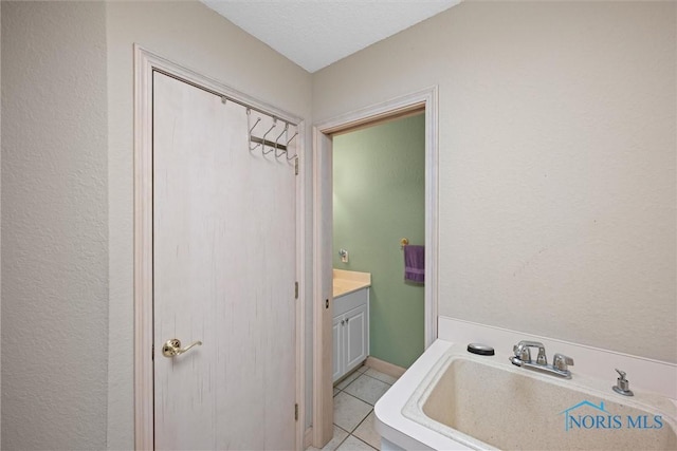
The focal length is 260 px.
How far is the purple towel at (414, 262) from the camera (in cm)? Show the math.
Endpoints: (414, 245), (414, 283)
True size: about 33.4 cm
Apparent size = 283 - 245 = 38 px
Depth = focal length * true size / apparent size = 260 * 33.4 / 38 = 228.5 cm
